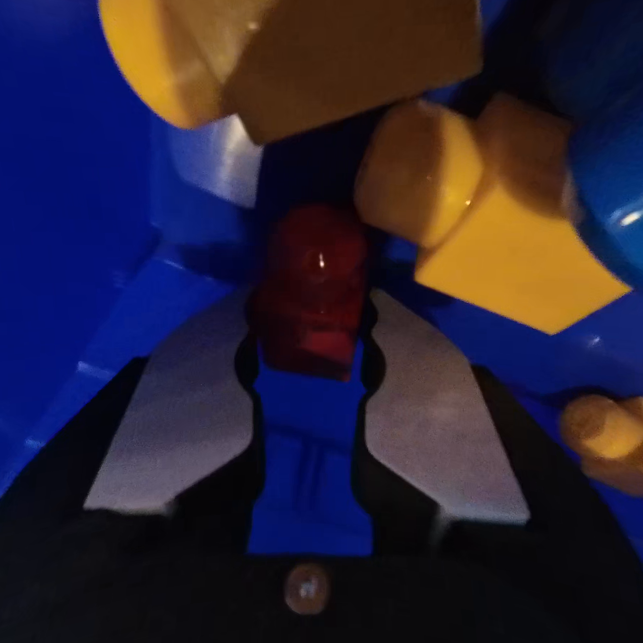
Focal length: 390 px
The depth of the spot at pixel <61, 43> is 0.06 meters.
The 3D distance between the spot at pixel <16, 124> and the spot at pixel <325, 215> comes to 0.07 meters.
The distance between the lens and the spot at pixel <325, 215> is 0.10 meters.
